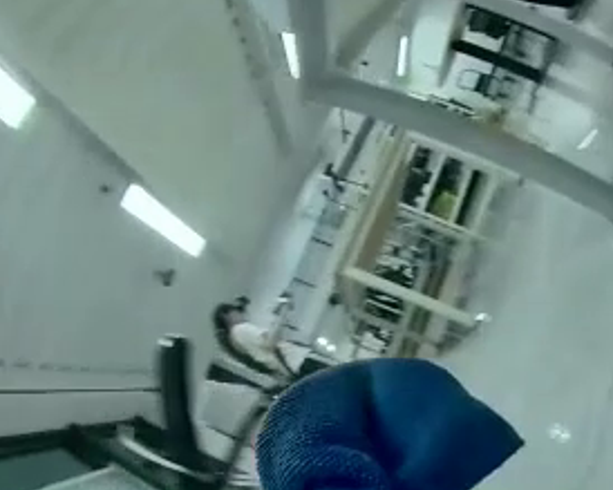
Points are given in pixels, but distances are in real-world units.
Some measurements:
The spot at pixel (256, 117) and the spot at pixel (206, 77) are 3 ft apart.
In the comparison between the spot at pixel (227, 215) and the spot at pixel (533, 249), the closer to the camera is the spot at pixel (533, 249).
Comparing how far the spot at pixel (206, 77) and the spot at pixel (484, 316) are from the camera, the nearer is the spot at pixel (484, 316).
From the viewpoint of this photo, the spot at pixel (466, 370) is 4 ft away.
The spot at pixel (164, 267) appears at a camera distance of 12 ft.
The direct distance between the spot at pixel (466, 370) and the spot at pixel (164, 267) works out to 10 ft.
